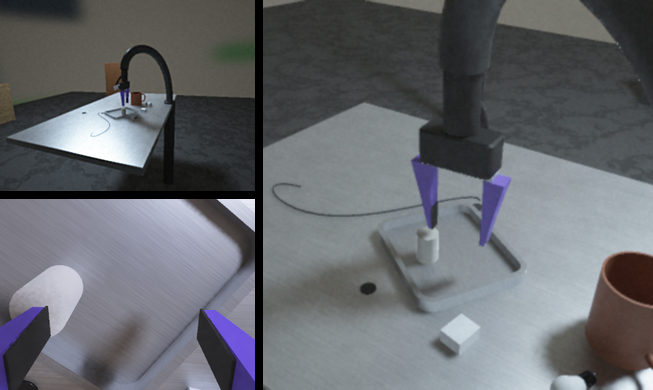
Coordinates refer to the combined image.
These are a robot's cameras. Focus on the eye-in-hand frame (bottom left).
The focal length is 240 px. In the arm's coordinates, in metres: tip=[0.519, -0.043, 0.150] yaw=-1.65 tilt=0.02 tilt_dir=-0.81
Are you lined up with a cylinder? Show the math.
Cylinder: pixel (50, 293)
Going straight down, the gripper lands at: (125, 285)
Offset right in the image ≈ -0.039 m
Offset up in the image ≈ 0.009 m (measured parallel to the ground, though from here the point appears below the landing spot)
Image right, in the arm's axes = (cos(yaw), sin(yaw)) = (cos(-1.65), sin(-1.65)) = (-0.079, -0.997)
Image up, in the arm's axes = (-sin(yaw), cos(yaw)) = (0.997, -0.079)
Move = offset right × image right + offset up × image up = -0.039 × (-0.079, -0.997) + 0.009 × (0.997, -0.079) = (0.012, 0.038) m
Goal = tip + move = (0.519, -0.043) + (0.012, 0.038) = (0.531, -0.005) m
Distance to move = √(0.012² + 0.038²) = 0.040 m
Lined up (within 0.02 m)? 0.040 ≥ 0.02, so no
